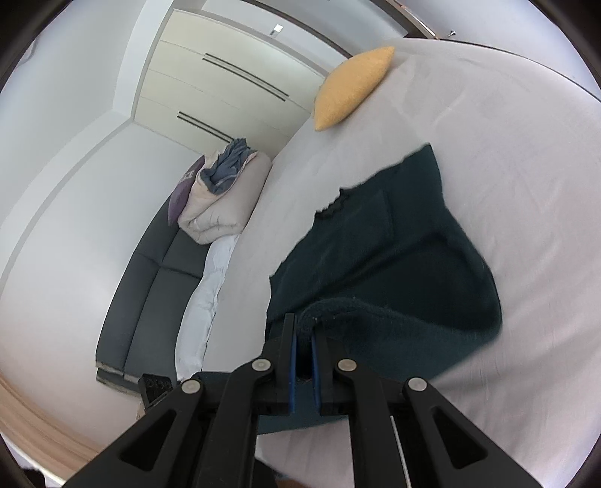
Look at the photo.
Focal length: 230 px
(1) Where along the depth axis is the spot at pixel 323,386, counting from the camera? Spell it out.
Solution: Seven centimetres.
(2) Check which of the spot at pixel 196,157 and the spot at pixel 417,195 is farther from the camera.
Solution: The spot at pixel 196,157.
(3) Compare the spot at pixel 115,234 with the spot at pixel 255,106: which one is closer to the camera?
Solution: The spot at pixel 115,234.
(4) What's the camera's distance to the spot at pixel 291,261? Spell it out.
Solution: Fifty-five centimetres.
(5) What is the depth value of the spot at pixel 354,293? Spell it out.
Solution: Thirty-three centimetres.
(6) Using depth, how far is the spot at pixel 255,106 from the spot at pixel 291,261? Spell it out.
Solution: Two hundred six centimetres.
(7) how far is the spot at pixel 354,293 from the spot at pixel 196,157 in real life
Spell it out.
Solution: Two hundred sixty-five centimetres.
